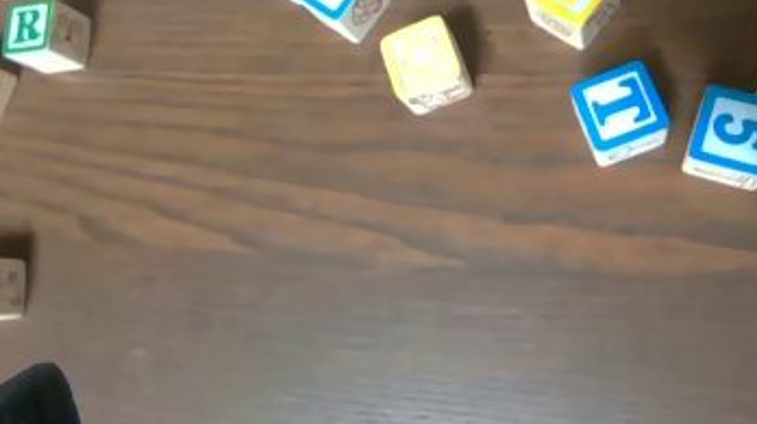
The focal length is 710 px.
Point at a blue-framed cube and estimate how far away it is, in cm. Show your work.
Location: (618, 105)
Opposite edges: (605, 72), (637, 153)
Size in the image = sqrt((637 - 605)**2 + (153 - 72)**2) = 87 px
True size ~ 3.4 cm
Distance = focal length * true size / size in the image = 710 * 3.4 / 87 = 27.7 cm
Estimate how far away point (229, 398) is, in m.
0.327
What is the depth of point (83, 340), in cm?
35.6
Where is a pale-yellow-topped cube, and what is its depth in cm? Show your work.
Location: (429, 77)
Opposite edges: (390, 79), (459, 53)
Size in the image = sqrt((459 - 390)**2 + (79 - 53)**2) = 74 px
True size ~ 3.2 cm
Distance = focal length * true size / size in the image = 710 * 3.2 / 74 = 30.7 cm
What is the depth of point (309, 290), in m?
0.327
